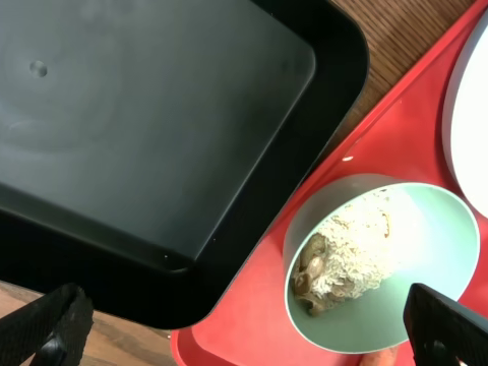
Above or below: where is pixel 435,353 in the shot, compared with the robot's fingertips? Below
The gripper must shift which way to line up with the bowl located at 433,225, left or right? Right
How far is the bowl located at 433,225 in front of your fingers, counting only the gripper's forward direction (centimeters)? 10.7 centimeters
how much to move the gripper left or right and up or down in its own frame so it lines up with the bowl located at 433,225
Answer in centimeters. 12.0 centimeters to the right, 4.4 centimeters down
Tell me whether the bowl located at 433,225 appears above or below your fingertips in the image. Above
